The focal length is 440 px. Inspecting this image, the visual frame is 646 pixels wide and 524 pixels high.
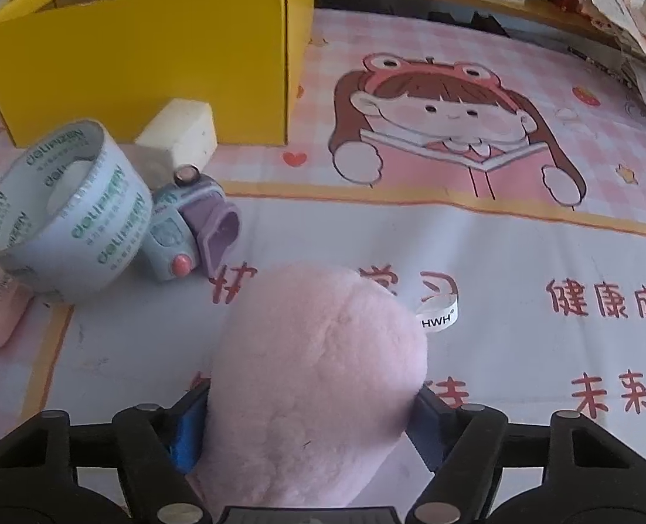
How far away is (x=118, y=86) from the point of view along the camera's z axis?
25.4 cm

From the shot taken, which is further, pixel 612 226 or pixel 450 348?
pixel 612 226

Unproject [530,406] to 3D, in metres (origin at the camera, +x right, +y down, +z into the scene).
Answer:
(0.104, 0.071, 0.192)

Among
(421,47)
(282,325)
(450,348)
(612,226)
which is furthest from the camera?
(421,47)

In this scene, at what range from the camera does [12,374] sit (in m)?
0.184

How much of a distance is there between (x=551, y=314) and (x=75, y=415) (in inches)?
10.19

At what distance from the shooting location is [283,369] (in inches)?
4.18

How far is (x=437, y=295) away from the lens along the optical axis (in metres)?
0.229

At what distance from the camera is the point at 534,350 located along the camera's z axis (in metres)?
0.212

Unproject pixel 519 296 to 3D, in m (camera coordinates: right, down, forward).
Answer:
(0.112, 0.019, 0.232)

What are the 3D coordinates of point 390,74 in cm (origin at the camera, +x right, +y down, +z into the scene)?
(6.2, -17.4, 37.5)

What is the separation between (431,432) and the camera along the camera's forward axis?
101mm

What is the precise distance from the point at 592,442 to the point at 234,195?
23.7cm

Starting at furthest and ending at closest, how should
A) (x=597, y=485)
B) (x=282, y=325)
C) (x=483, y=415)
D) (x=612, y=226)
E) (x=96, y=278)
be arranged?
(x=612, y=226) → (x=96, y=278) → (x=282, y=325) → (x=483, y=415) → (x=597, y=485)

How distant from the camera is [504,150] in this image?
31.5cm

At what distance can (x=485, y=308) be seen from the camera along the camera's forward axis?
0.742 feet

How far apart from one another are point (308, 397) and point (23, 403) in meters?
0.169

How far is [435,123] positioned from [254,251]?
0.613 feet

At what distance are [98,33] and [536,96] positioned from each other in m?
0.388

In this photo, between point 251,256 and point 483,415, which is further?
point 251,256

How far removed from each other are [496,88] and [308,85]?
183 millimetres

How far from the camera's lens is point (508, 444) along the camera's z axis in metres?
0.079
